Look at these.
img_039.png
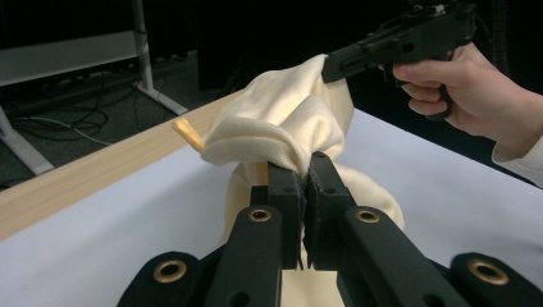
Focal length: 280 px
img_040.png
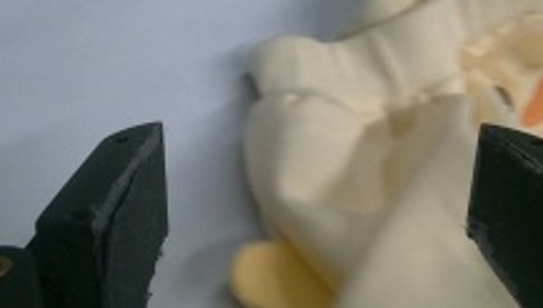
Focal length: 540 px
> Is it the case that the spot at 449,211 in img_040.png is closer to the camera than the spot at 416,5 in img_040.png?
Yes
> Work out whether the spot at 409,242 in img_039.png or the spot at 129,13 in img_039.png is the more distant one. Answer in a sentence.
My answer is the spot at 129,13 in img_039.png.
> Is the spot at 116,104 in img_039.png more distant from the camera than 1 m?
Yes
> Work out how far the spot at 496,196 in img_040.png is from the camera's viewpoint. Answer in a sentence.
It's about 0.09 m away.
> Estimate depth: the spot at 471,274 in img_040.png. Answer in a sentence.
It's roughly 0.13 m from the lens.
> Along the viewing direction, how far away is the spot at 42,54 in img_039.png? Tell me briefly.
1.32 m from the camera.
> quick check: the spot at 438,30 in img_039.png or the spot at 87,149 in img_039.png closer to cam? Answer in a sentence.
The spot at 438,30 in img_039.png is closer to the camera.
